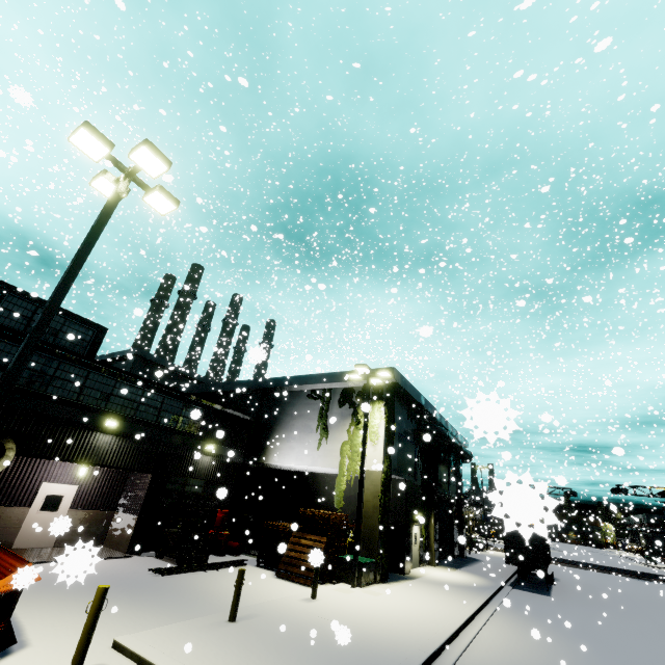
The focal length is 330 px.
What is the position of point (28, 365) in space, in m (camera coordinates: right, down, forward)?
(-12.20, 1.31, 13.34)

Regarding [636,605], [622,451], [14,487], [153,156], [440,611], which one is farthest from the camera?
[636,605]

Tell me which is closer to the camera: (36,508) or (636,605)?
(36,508)

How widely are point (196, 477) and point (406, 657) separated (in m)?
14.3

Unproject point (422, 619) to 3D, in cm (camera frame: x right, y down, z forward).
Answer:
(305, 973, 1127)

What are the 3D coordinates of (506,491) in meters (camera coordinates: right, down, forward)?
(0.48, 0.44, 0.91)

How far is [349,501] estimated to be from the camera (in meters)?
22.4

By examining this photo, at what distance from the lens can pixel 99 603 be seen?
6418 mm

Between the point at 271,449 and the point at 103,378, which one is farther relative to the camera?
the point at 271,449

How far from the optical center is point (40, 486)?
571 inches

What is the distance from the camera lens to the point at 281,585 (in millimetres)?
13781

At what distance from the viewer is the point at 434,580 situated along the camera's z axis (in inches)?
721

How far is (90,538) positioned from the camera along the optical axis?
1588 cm

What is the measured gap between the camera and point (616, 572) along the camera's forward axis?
36.2m

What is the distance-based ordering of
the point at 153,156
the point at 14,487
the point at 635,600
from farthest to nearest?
the point at 635,600 → the point at 14,487 → the point at 153,156

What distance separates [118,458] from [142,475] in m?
2.11

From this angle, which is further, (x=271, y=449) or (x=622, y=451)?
(x=271, y=449)

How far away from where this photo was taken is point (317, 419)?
71.7 ft

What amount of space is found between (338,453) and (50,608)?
13.7m

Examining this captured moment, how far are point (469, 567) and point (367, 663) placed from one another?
71.6ft

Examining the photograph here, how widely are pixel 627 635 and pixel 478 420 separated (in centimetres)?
2132

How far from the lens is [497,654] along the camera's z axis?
392 inches

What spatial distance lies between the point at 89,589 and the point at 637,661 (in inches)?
702
